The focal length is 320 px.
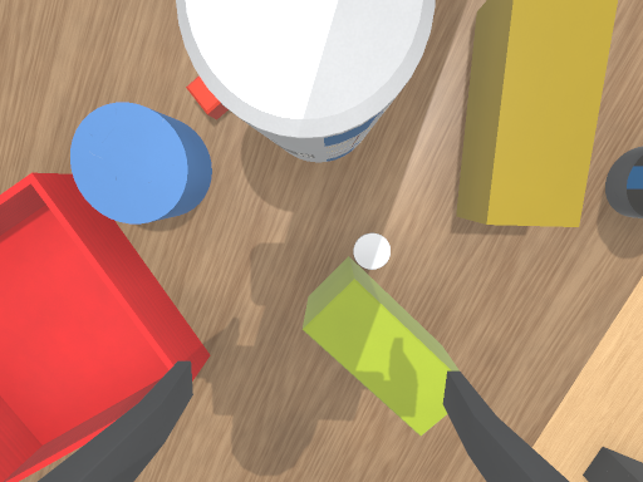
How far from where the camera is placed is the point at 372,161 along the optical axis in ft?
0.665

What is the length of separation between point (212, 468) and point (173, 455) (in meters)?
0.032

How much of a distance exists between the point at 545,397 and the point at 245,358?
8.50 inches

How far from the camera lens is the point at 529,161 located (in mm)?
161

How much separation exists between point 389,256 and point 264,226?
8.5 centimetres

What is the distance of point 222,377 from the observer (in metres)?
0.233

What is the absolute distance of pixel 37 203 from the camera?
202mm

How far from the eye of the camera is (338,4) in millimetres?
78

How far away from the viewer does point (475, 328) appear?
0.725 ft

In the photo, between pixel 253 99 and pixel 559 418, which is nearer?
pixel 253 99

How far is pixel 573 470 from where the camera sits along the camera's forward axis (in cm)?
112.3

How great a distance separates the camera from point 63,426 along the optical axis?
0.240 meters

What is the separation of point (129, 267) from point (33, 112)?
0.378ft

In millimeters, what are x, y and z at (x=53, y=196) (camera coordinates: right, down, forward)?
(-149, -25, 178)

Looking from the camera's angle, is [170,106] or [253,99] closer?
[253,99]

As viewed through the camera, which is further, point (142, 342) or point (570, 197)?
point (142, 342)

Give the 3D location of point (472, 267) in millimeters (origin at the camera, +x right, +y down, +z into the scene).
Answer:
(100, 18, 213)
